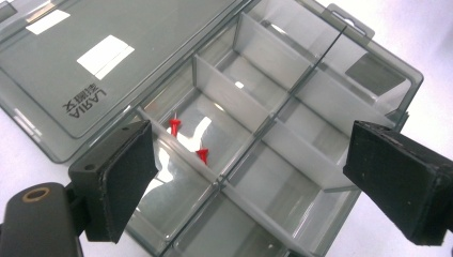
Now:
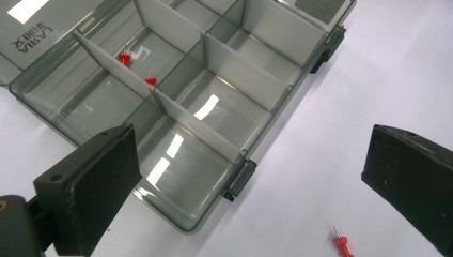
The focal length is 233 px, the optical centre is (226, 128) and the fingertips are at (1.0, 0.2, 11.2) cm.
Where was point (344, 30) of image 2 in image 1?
[407, 116]
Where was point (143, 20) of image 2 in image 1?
[195, 81]
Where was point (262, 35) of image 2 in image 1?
[312, 104]
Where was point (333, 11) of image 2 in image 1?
[388, 87]
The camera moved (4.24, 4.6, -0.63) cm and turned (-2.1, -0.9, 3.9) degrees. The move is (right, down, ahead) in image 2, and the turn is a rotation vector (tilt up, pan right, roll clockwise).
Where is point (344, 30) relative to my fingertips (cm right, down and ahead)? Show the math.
In image 1: (407, 116)
Lens distortion: small
Corrected for the turn = (407, 116) rotated by (2.1, 0.9, -3.9) degrees = (412, 95)
Parallax in x = 412 - 344 = 68 px
Pixels from centre = 412 - 226 = 186 px
Depth = (focal length · move right - pixels from centre · move ahead) / parallax = (233 · 4.24 - 186 · (-0.63)) / 68 = (987.92 - (-117.18)) / 68 = 1105.1 / 68 = 16.3 cm
Right of the camera = (x - centre x) · depth / focal length = (344 - 226) · 16.3 / 233 = 8.3 cm
Down from the camera = (y - centre y) · depth / focal length = (30 - 128) · 16.3 / 233 = -6.9 cm
Offset = (right, down, depth) - fingertips = (8.3, -6.9, 16.3) - (1.0, 0.2, 11.2) = (7.3, -7.1, 5.1) cm
If I closed now, would that point be between the fingertips? no
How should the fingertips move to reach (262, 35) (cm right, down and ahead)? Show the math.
In image 1: (312, 104)
Lens distortion: small
Corrected for the turn = (312, 104) rotated by (2.1, 0.9, -3.9) degrees = (314, 89)
Parallax in y = 89 - 35 = 54 px
Pixels from centre = 89 - 128 = -39 px
Depth = (focal length · move down - pixels from centre · move ahead) / parallax = (233 · 4.6 - (-39) · (-0.63)) / 54 = (1071.8 - 24.57) / 54 = 1047.23 / 54 = 19.4 cm
Right of the camera = (x - centre x) · depth / focal length = (262 - 226) · 19.4 / 233 = 3.0 cm
Down from the camera = (y - centre y) · depth / focal length = (35 - 128) · 19.4 / 233 = -7.7 cm
Offset = (right, down, depth) - fingertips = (3.0, -7.7, 19.4) - (1.0, 0.2, 11.2) = (2.0, -7.9, 8.2) cm
If I closed now, would that point be between the fingertips? no
